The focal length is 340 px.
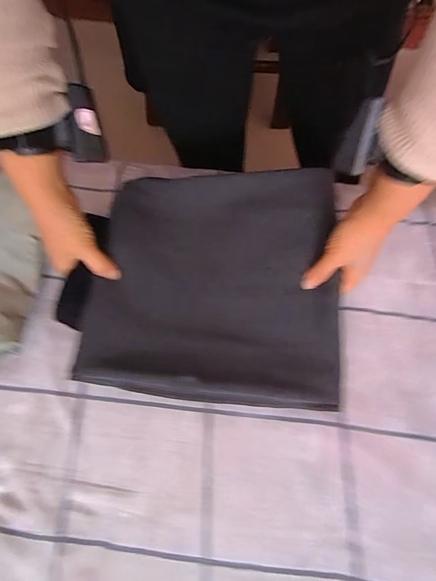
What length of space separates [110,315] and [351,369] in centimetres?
29.2

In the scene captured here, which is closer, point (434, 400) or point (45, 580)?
point (45, 580)

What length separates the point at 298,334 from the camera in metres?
0.39

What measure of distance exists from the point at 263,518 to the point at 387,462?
0.15 metres

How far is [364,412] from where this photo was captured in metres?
0.40

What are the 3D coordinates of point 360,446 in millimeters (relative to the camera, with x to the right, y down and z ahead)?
(159, 174, 380)

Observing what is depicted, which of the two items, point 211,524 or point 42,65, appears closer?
point 42,65

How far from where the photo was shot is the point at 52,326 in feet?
1.40

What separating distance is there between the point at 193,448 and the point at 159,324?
0.485 ft

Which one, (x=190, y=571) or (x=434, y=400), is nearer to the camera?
(x=190, y=571)

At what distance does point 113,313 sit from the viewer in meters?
0.38

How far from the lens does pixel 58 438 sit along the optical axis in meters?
0.40

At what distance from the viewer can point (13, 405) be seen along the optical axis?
1.319ft

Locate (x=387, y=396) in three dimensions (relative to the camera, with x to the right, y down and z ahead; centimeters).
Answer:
(20.1, 12.6, 40.3)

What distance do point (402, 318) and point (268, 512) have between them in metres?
0.29

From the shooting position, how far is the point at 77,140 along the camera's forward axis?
33.6 centimetres

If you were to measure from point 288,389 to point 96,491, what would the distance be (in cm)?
23.9

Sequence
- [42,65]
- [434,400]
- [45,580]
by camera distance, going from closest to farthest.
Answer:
[42,65], [45,580], [434,400]

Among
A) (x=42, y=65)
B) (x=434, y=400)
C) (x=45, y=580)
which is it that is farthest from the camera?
(x=434, y=400)

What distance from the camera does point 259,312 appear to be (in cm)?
40.9

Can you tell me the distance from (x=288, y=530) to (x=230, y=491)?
0.07m

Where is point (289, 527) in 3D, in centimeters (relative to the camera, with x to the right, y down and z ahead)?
(7.7, 25.4, 36.5)

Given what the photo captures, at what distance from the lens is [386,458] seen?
14.88 inches
